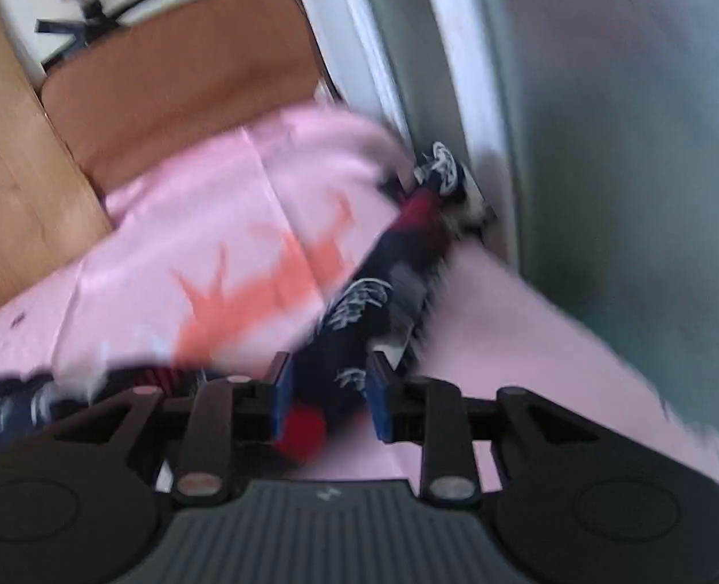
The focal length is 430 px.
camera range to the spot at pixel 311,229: 35.8 centimetres
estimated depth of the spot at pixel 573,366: 19.5 centimetres
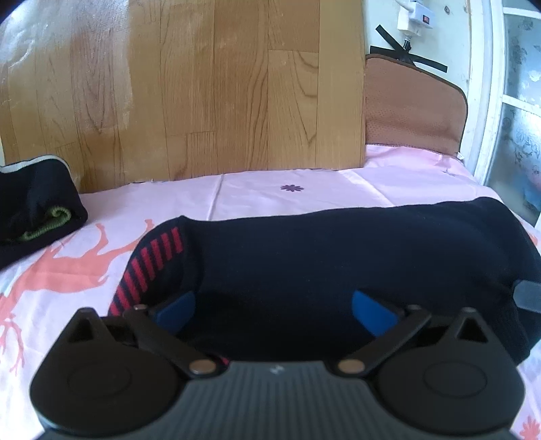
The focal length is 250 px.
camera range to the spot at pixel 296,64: 34.5 centimetres
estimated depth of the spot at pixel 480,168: 48.4 centimetres
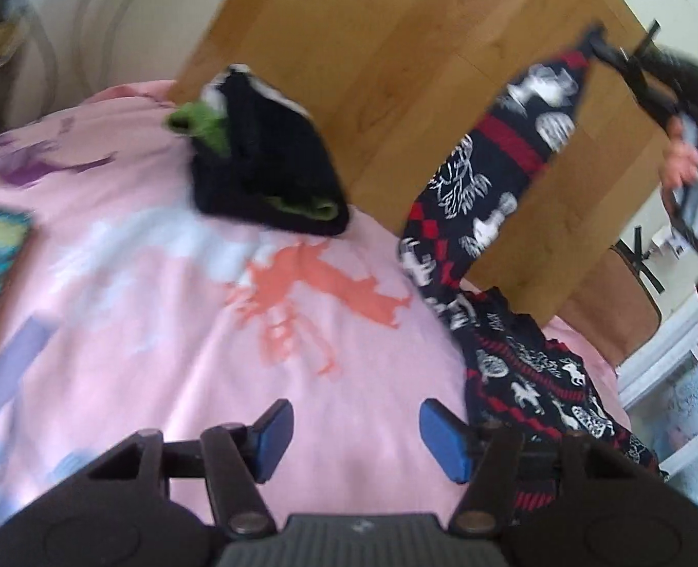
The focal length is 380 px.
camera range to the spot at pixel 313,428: 22.1 centimetres
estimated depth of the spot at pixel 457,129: 50.6 centimetres
